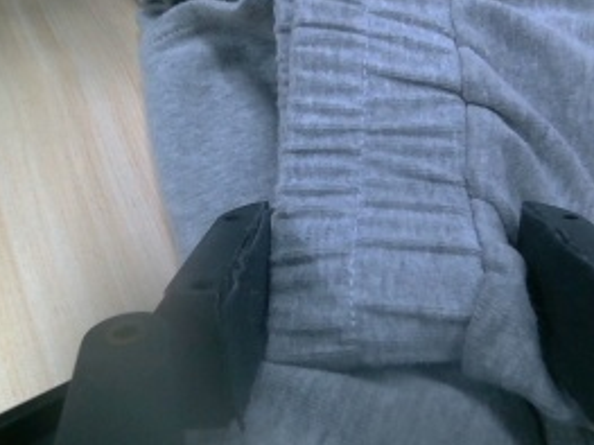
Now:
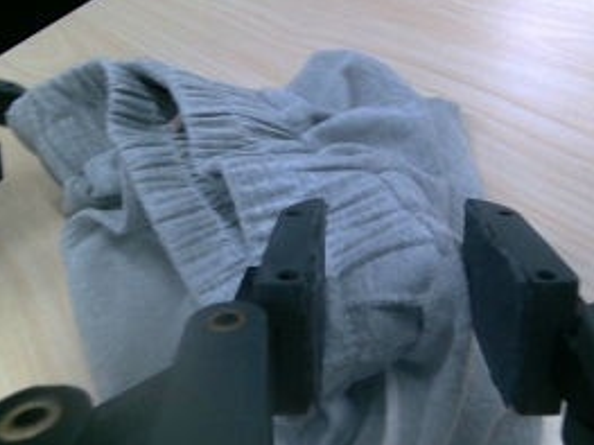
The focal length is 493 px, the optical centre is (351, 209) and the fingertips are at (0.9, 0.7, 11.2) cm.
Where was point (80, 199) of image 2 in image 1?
out of view
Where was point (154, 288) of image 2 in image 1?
[264, 138]
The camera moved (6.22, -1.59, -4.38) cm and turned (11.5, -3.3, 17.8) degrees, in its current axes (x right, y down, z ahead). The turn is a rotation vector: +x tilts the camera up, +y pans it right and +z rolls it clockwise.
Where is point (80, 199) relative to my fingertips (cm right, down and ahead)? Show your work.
Match in image 1: out of view, so can't triangulate
Depth ≈ 22.5 cm
Right of the camera = (x - centre x) × depth / focal length = (80 - 351) × 22.5 / 493 = -12.4 cm
Down from the camera = (y - centre y) × depth / focal length = (199 - 209) × 22.5 / 493 = -0.5 cm
Offset = (right, down, depth) - fingertips = (-12.4, -0.5, 22.5) - (0.9, 0.7, 11.2) = (-13.3, -1.2, 11.3) cm
Between the fingers? no
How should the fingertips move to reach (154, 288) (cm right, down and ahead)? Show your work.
Match in image 1: (264, 138)
Lens distortion: small
With the camera's turn undone = (264, 138) rotated by (-11.5, 3.3, -17.8) degrees = (291, 261)
Disparity in x = 291 - 154 = 137 px
Pixels from centre = 291 - 351 = -60 px
Depth = (focal length × move right - pixels from centre × move ahead) / disparity = (493 × 6.22 - (-60) × (-4.38)) / 137 = (3066.46 - 262.8) / 137 = 2803.66 / 137 = 20.5 cm
Right of the camera = (x - centre x) × depth / focal length = (154 - 351) × 20.5 / 493 = -8.2 cm
Down from the camera = (y - centre y) × depth / focal length = (288 - 209) × 20.5 / 493 = 3.3 cm
Offset = (right, down, depth) - fingertips = (-8.2, 3.3, 20.5) - (0.9, 0.7, 11.2) = (-9.1, 2.6, 9.3) cm
Between the fingers? no
